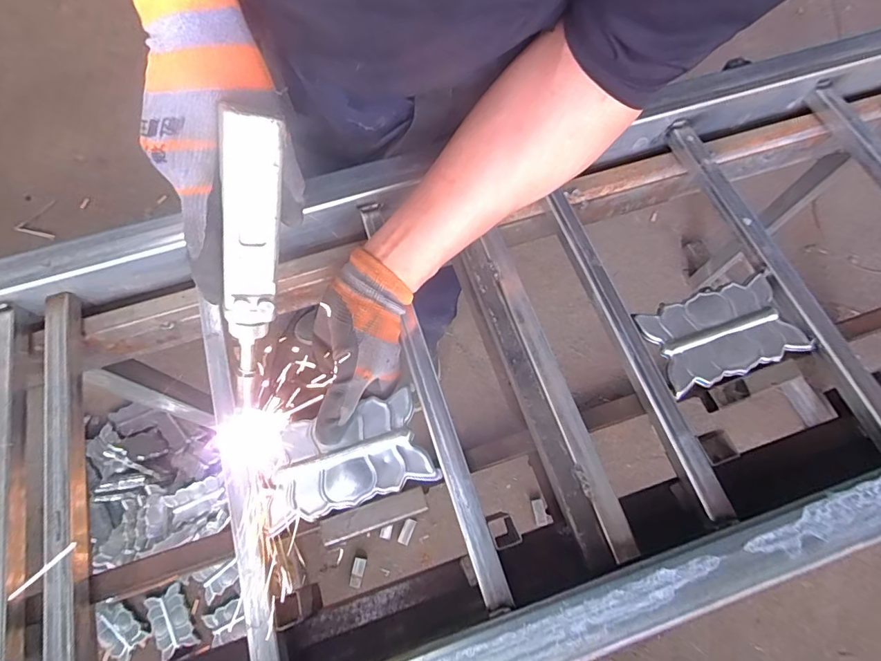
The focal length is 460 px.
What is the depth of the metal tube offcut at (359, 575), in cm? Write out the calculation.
Edges: (361, 557), (353, 588)
Real span ≈ 7.4 cm
Span in the image = sqrt((361 - 353)^2 + (588 - 557)^2) = 32 px
Distance = focal length * real span / span in the image = 460 * 7.4 / 32 = 106.4 cm
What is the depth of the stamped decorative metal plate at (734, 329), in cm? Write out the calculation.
Edges: (666, 381), (802, 330)
Real span ≈ 12.8 cm
Span in the image = sqrt((802 - 666)^2 + (381 - 330)^2) = 145 px
Distance = focal length * real span / span in the image = 460 * 12.8 / 145 = 40.6 cm
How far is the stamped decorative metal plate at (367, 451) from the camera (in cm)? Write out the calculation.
Edges: (270, 531), (442, 476)
Real span ≈ 14.7 cm
Span in the image = sqrt((442 - 270)^2 + (531 - 476)^2) = 181 px
Distance = focal length * real span / span in the image = 460 * 14.7 / 181 = 37.4 cm
